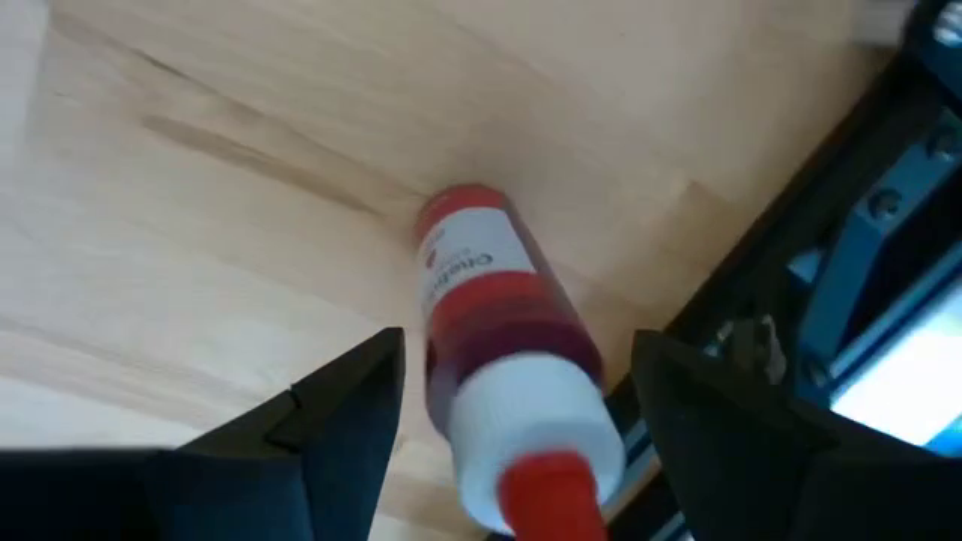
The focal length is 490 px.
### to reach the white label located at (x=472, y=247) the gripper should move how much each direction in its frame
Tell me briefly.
Approximately 1.2 centimeters left, 2.0 centimeters up and 1.3 centimeters forward.

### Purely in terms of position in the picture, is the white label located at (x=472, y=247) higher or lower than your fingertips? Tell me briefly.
The white label located at (x=472, y=247) is higher in the picture.

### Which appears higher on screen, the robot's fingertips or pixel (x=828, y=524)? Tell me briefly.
In the picture, the robot's fingertips appear higher than pixel (x=828, y=524).

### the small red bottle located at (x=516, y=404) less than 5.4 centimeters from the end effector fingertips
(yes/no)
yes

